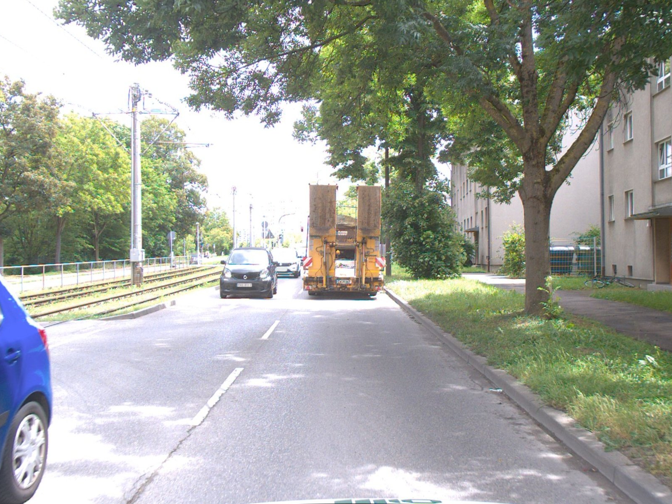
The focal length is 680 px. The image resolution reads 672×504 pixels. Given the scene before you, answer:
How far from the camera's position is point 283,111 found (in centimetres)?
1467

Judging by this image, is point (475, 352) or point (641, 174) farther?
point (641, 174)

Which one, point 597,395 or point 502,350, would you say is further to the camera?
point 502,350

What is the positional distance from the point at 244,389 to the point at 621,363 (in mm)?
4223

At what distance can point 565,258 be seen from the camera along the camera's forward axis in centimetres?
3089

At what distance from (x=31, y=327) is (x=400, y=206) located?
2553 cm

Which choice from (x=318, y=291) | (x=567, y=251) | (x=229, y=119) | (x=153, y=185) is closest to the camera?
(x=229, y=119)

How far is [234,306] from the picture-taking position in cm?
1818

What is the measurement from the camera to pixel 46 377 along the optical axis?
4341 millimetres

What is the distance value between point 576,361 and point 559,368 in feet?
3.19

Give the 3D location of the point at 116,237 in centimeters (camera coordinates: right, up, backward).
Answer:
(-2192, 138, -6817)

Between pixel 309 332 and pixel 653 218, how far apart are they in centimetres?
1516

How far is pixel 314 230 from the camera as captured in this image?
20.7 meters

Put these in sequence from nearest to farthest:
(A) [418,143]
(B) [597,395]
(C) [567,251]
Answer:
(B) [597,395], (C) [567,251], (A) [418,143]

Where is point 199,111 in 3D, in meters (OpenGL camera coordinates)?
(-2.72, 2.67, -13.57)

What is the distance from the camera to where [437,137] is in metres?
34.2

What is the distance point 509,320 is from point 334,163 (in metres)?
18.0

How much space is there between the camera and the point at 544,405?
20.8 ft

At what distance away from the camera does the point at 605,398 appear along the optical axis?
553 centimetres

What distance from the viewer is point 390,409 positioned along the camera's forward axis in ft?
21.9

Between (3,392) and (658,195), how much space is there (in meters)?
22.8

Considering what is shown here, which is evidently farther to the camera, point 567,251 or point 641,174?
point 567,251

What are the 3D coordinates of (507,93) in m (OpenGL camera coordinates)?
(3.50, 3.07, -13.68)
